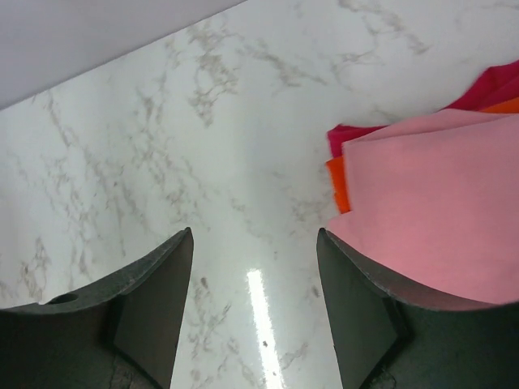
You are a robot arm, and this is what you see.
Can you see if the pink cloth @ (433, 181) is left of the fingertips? no
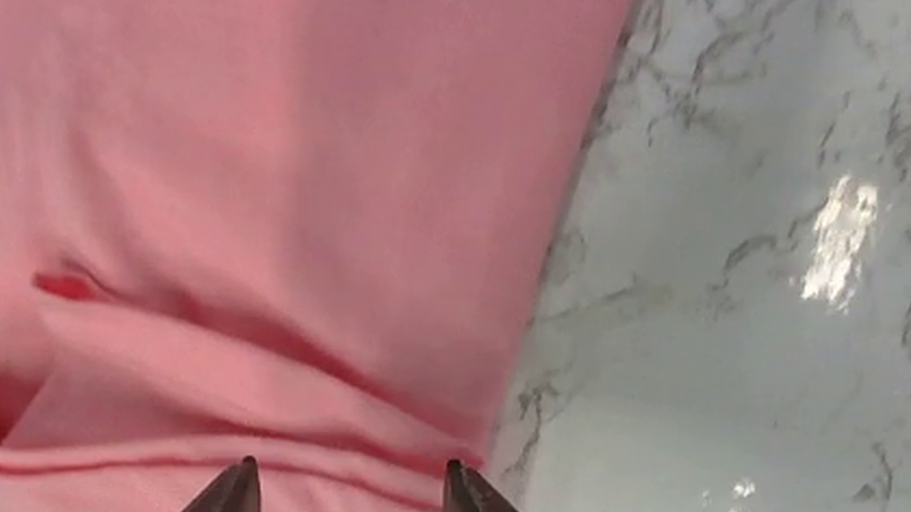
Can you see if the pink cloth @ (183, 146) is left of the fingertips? yes
